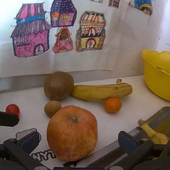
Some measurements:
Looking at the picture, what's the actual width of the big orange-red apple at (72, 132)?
around 0.058 m

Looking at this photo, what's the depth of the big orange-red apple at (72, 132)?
around 0.127 m

